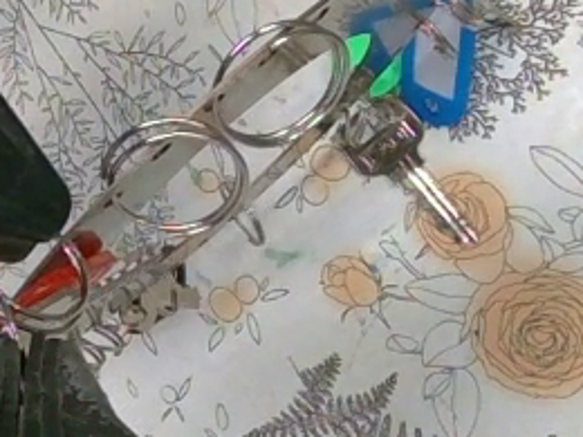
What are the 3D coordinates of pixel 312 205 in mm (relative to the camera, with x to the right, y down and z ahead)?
(5, -4, 326)

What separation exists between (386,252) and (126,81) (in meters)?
0.106

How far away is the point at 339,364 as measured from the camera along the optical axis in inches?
13.03

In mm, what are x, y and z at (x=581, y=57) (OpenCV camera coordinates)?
(78, -45, 297)

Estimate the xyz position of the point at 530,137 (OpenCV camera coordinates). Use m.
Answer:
(0.066, -0.023, 0.304)

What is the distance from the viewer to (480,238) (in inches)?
12.29

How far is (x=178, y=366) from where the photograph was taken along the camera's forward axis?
34.8 cm

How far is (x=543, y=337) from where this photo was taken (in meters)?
0.312

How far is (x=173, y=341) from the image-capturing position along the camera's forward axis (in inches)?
13.67

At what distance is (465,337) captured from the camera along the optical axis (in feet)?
1.044

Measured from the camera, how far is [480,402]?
0.320m

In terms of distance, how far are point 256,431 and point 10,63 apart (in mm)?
162

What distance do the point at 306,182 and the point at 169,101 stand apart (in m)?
0.055

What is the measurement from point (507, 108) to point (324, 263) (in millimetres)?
73

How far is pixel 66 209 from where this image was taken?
15.8 centimetres

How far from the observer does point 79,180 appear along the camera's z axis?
34.8cm
